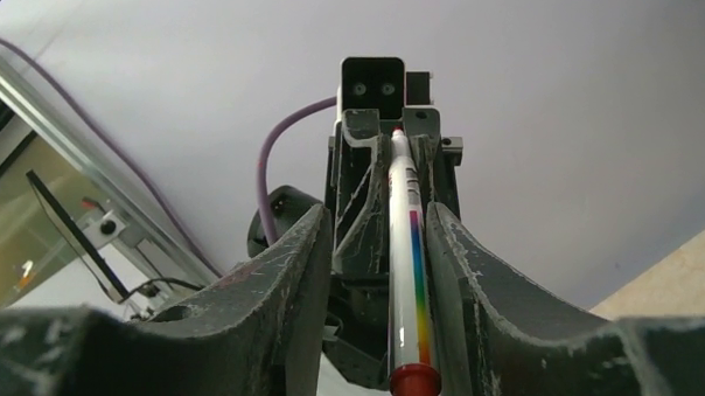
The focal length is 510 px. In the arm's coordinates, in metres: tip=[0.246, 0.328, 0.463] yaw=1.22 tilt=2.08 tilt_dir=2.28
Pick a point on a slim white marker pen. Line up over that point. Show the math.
Slim white marker pen: at (406, 250)
Going straight down, the gripper lands at: (391, 224)
Gap right in the image ≈ 0.001 m
Gap up in the image ≈ -0.015 m
Image right, in the arm's axes = (cos(yaw), sin(yaw)) = (cos(1.22), sin(1.22)) = (0.344, 0.939)
Image up, in the arm's axes = (-sin(yaw), cos(yaw)) = (-0.939, 0.344)
Move = gap right × image right + gap up × image up = 0.001 × (0.344, 0.939) + (-0.015) × (-0.939, 0.344) = (0.014, -0.004) m
Target = tip + move = (0.246, 0.328) + (0.014, -0.004) = (0.260, 0.324) m
Length of the move = √(0.014² + (-0.004)²) = 0.015 m
Already lined up (within 0.02 m)? 0.015 < 0.02, so yes
